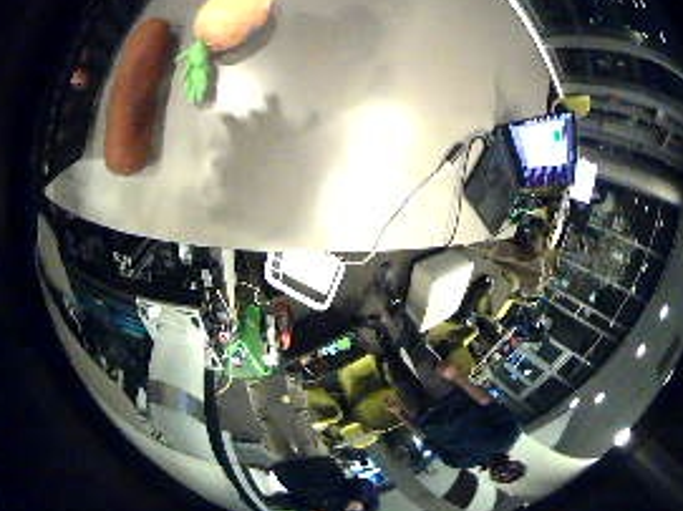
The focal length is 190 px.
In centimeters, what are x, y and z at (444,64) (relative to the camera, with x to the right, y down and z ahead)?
(21.1, -39.0, 21.9)

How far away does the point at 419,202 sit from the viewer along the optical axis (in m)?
0.392

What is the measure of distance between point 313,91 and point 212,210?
0.791ft

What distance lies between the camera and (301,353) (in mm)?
1255

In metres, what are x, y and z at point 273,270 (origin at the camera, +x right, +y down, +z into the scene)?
(-0.375, 0.095, 1.058)

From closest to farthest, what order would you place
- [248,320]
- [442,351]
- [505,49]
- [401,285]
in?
[505,49]
[248,320]
[401,285]
[442,351]

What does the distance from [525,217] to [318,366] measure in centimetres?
158.7

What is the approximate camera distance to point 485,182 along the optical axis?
0.420m

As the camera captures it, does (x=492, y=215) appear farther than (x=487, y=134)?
Yes

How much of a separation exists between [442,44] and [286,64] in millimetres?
341

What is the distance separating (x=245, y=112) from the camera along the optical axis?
0.203m

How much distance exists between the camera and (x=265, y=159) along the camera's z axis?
0.251 metres

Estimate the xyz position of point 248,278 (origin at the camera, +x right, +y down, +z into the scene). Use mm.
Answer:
(-553, 157, 1114)

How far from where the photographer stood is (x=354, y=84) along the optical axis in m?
0.218

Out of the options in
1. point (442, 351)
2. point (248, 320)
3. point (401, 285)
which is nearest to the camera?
point (248, 320)

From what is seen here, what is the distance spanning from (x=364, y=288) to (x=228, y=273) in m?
0.968

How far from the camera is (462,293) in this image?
5.003 ft

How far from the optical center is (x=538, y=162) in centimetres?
36.2

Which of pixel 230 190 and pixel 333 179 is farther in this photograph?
pixel 333 179

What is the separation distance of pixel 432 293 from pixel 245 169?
138.6 cm

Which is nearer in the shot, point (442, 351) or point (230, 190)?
point (230, 190)

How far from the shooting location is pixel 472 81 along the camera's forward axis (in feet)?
0.828

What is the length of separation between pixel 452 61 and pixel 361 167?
1.107 ft
